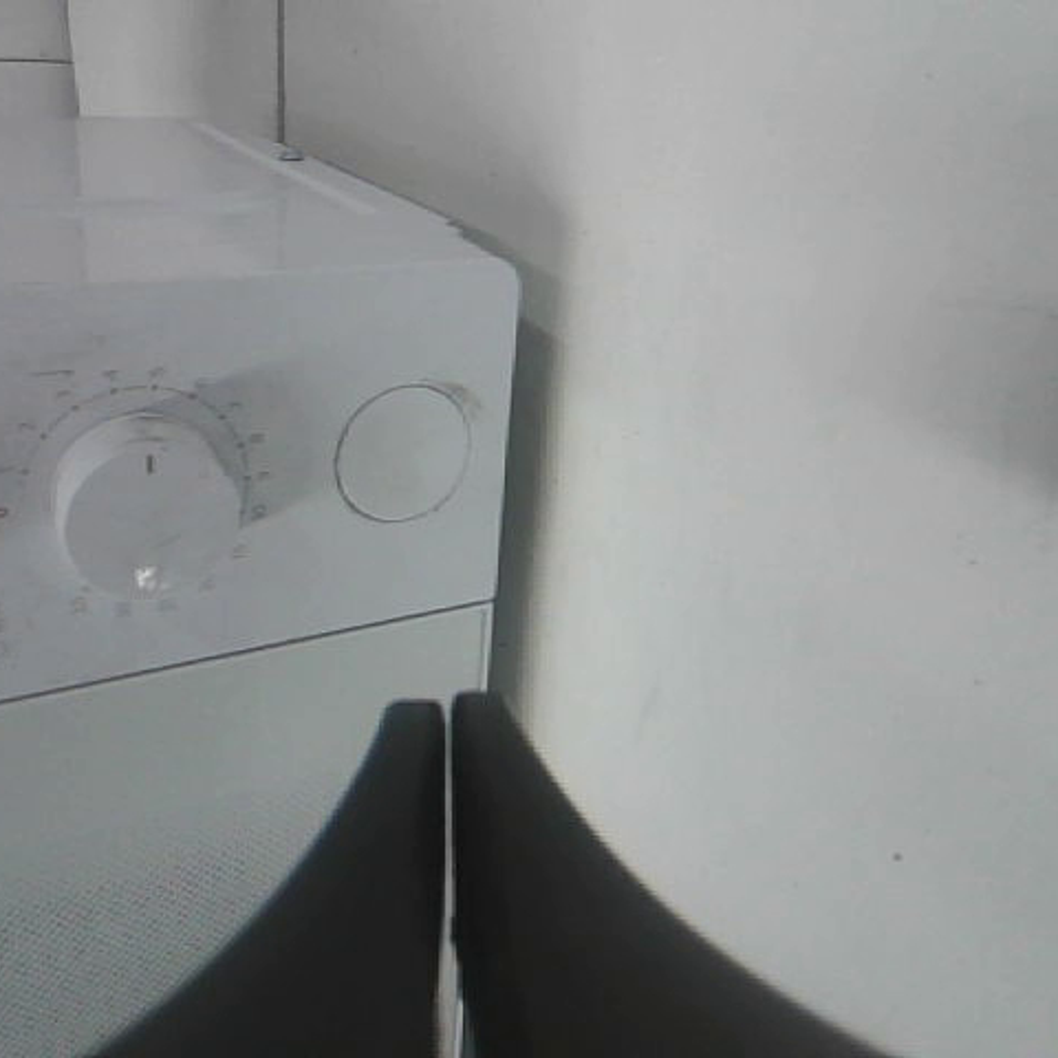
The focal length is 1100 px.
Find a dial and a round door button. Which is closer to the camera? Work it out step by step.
Dial: at (146, 508), depth: about 22.7 cm
Round door button: at (402, 452), depth: about 26.4 cm
Comparison: 22.7 < 26.4
Closer: dial
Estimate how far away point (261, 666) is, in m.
0.274
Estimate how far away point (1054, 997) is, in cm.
16.4
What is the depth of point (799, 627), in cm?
21.0
